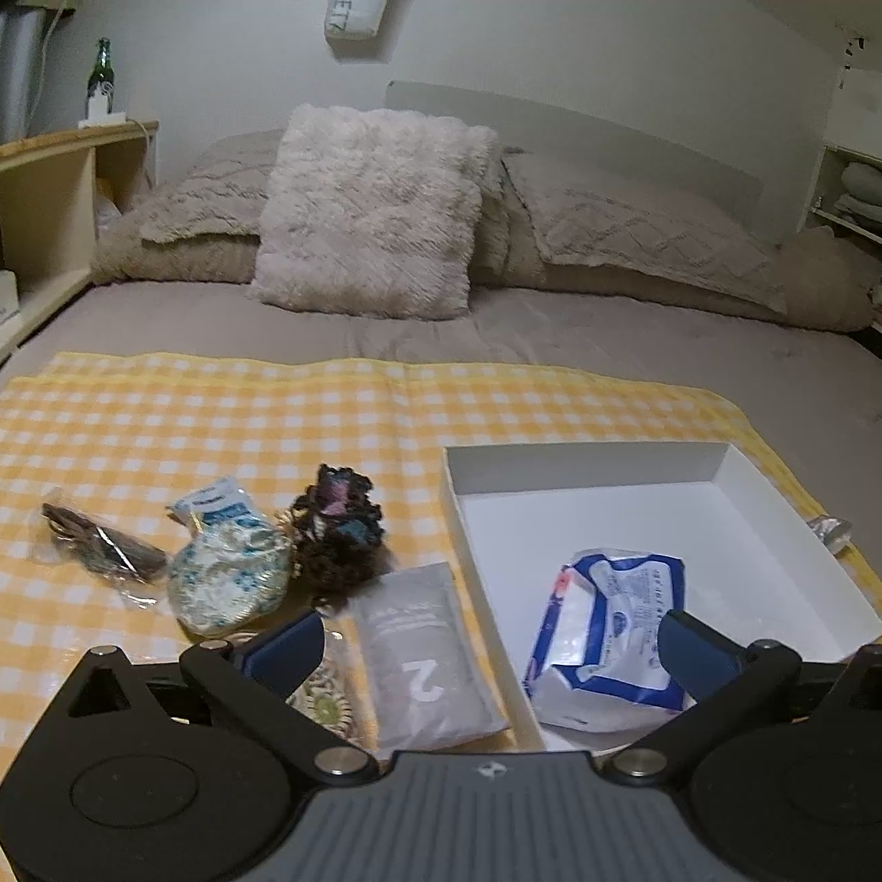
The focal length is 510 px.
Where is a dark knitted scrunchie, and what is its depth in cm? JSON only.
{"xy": [338, 536], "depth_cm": 32.2}
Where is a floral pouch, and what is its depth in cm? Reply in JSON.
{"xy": [230, 576], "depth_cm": 27.9}
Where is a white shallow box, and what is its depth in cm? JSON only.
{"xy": [715, 467], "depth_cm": 51.7}
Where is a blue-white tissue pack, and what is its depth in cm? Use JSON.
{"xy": [610, 634], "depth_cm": 27.3}
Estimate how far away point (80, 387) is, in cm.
43.8
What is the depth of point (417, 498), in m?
0.437
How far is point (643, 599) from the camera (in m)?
0.289
